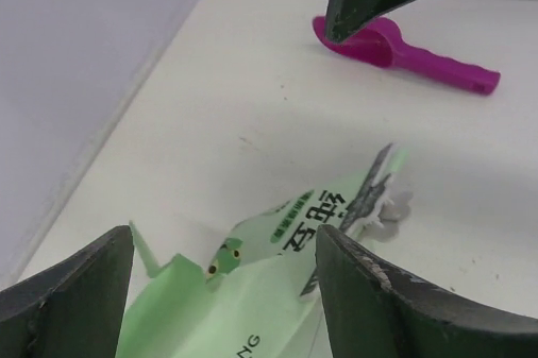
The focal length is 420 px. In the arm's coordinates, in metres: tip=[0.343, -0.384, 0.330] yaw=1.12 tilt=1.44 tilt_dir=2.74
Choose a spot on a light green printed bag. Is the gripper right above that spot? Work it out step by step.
Light green printed bag: at (225, 351)
Going straight down, the gripper lands at: (304, 312)
Error right in the image ≈ -0.043 m
Error up in the image ≈ -0.021 m
Image right, in the arm's axes = (cos(yaw), sin(yaw)) = (cos(1.12), sin(1.12)) = (0.436, 0.900)
Image up, in the arm's axes = (-sin(yaw), cos(yaw)) = (-0.900, 0.436)
Move = error right × image right + error up × image up = -0.043 × (0.436, 0.900) + (-0.021) × (-0.900, 0.436) = (0.000, -0.048) m
Target = tip + move = (0.343, -0.384) + (0.000, -0.048) = (0.343, -0.432) m
Distance to move = √(0.000² + (-0.048)²) = 0.048 m
Lined up (within 0.02 m)? 0.048 ≥ 0.02, so no
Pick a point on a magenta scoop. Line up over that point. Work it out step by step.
Magenta scoop: at (379, 46)
Going straight down, the gripper lands at: (304, 312)
Error right in the image ≈ 0.096 m
Error up in the image ≈ 0.341 m
Image right, in the arm's axes = (cos(yaw), sin(yaw)) = (cos(1.12), sin(1.12)) = (0.436, 0.900)
Image up, in the arm's axes = (-sin(yaw), cos(yaw)) = (-0.900, 0.436)
Move = error right × image right + error up × image up = 0.096 × (0.436, 0.900) + 0.341 × (-0.900, 0.436) = (-0.265, 0.235) m
Target = tip + move = (0.343, -0.384) + (-0.265, 0.235) = (0.078, -0.149) m
Distance to move = √((-0.265)² + 0.235²) = 0.354 m
Already lined up (within 0.02 m)? 0.354 ≥ 0.02, so no
